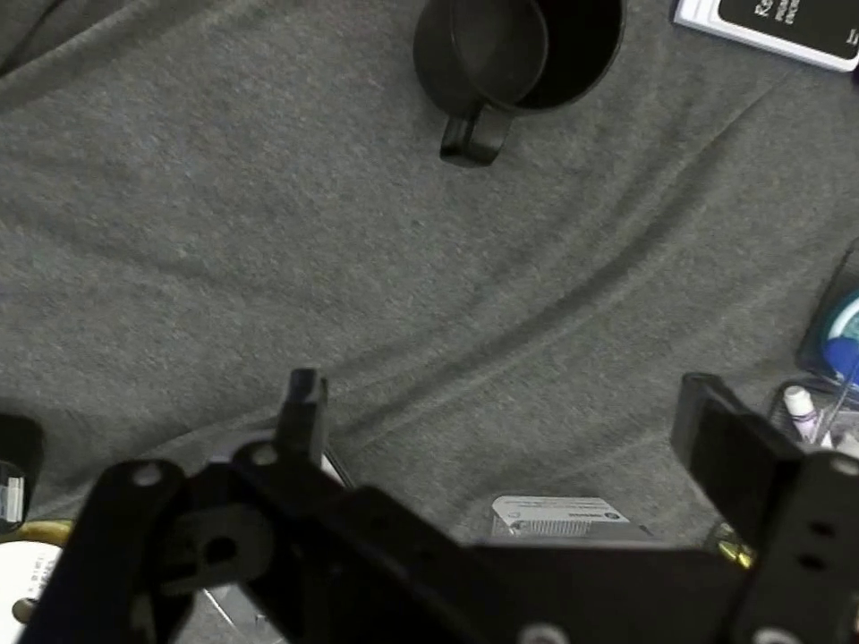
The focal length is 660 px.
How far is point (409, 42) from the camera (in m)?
0.39
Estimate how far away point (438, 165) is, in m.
0.41
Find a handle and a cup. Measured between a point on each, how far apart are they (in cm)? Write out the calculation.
Handle: at (470, 144), depth ~ 33.0 cm
Cup: at (514, 56), depth ~ 38.9 cm
Offset across the image ~ 7.6 cm
Depth offset = 38.9 - 33.0 = 5.9 cm
Distance = sqrt(offset across the image**2 + depth offset**2) = sqrt(7.6**2 + 5.9**2) = 9.6 cm
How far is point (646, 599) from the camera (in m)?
0.09
